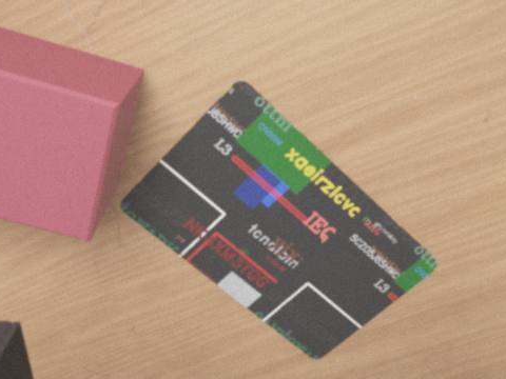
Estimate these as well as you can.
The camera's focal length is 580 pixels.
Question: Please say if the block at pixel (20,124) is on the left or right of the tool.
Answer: Left

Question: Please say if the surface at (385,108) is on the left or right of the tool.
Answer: Right

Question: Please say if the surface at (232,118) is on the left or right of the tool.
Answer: Left

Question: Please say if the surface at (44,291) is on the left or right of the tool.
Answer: Left

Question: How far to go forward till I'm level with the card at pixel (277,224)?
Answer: Roughly 7.6 centimetres

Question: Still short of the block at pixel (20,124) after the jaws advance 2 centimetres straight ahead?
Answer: Yes

